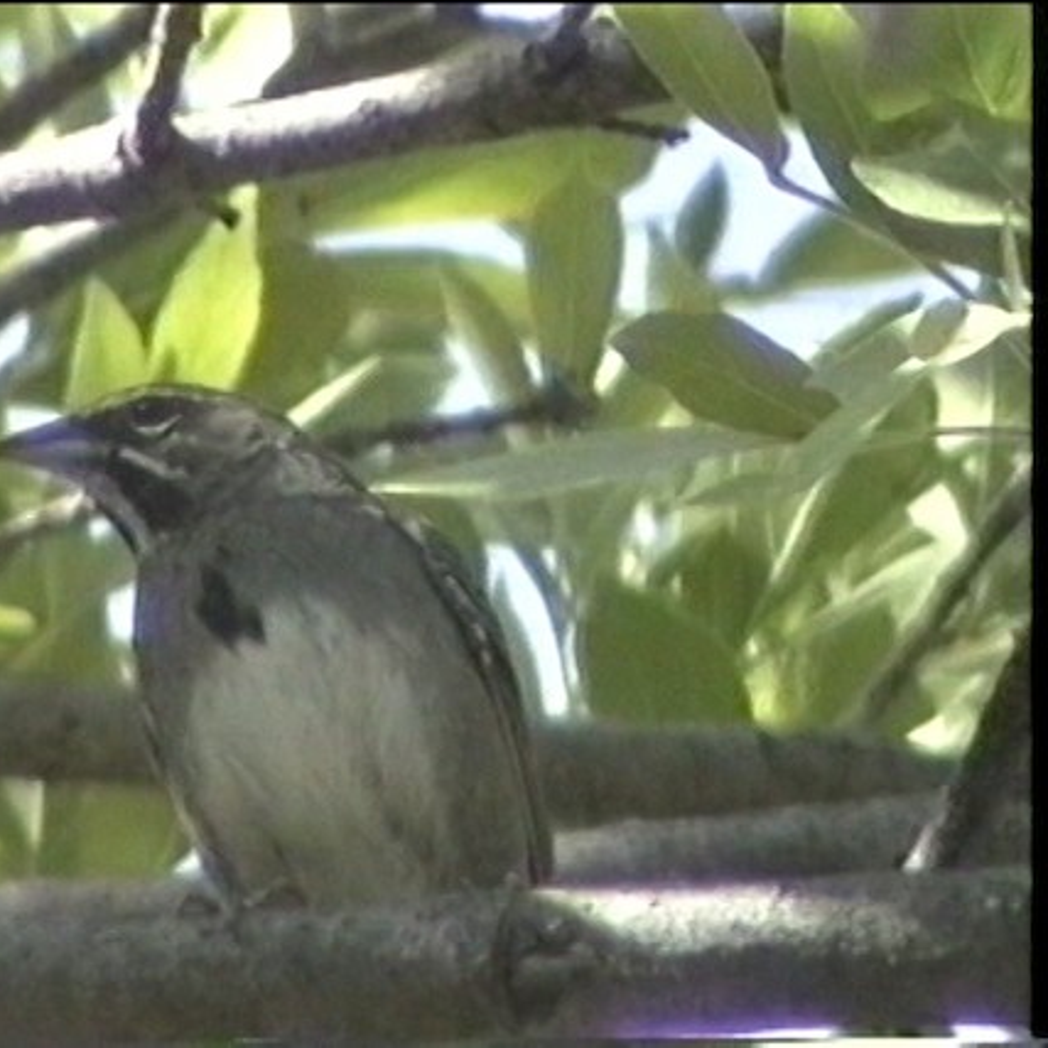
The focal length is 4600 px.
Question: So is the green leaf at (575, 462) further from the camera than 80 centimeters, would you say? Answer yes or no.
Answer: No.

Question: Under 100 centimeters from the camera, the bird? Answer yes or no.
Answer: Yes.

Question: From where this photo was taken, how far away is pixel (114, 411) in centimeters?
Answer: The distance between the lens and pixel (114, 411) is 60.1 centimeters.

Question: At what distance from the camera does pixel (511, 725) appear in centimeters?
Answer: Pixel (511, 725) is at a depth of 60.6 centimeters.

Question: Can you tell if pixel (509, 366) is more than 97 centimeters away from the camera? Answer yes or no.
Answer: No.

Question: please estimate depth for pixel (708, 624)
In centimeters, please.
Answer: The distance from the camera to pixel (708, 624) is 63.1 centimeters.

